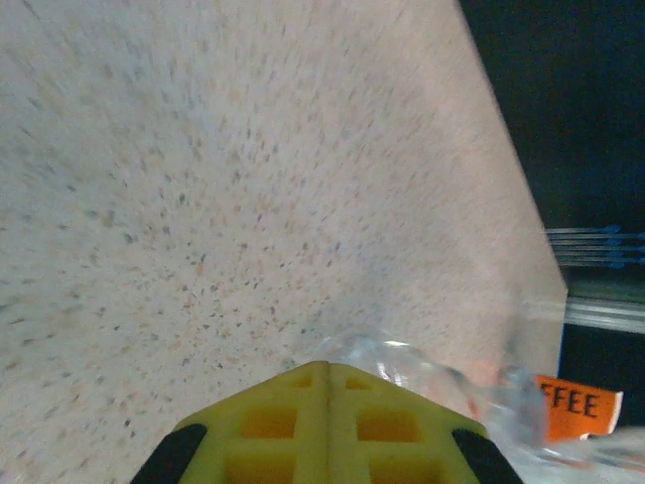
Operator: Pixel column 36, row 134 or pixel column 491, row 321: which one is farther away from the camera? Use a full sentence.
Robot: In terms of distance to the camera, between pixel column 36, row 134 and pixel column 491, row 321 the larger belongs to pixel column 491, row 321.
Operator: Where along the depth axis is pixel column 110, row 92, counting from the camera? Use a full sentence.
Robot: The distance between the lens and pixel column 110, row 92 is 134 millimeters.
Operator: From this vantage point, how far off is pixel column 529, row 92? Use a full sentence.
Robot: Along the camera's viewing axis, pixel column 529, row 92 is 405 millimeters out.
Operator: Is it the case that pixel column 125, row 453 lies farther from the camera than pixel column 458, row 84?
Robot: No.
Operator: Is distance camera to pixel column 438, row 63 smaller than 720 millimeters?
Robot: Yes.
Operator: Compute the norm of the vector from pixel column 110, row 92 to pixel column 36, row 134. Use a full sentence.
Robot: The real-world distance between pixel column 110, row 92 and pixel column 36, row 134 is approximately 28 millimeters.
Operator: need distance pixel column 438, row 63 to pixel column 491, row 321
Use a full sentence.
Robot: The straight-line distance between pixel column 438, row 63 and pixel column 491, row 321 is 274 millimeters.
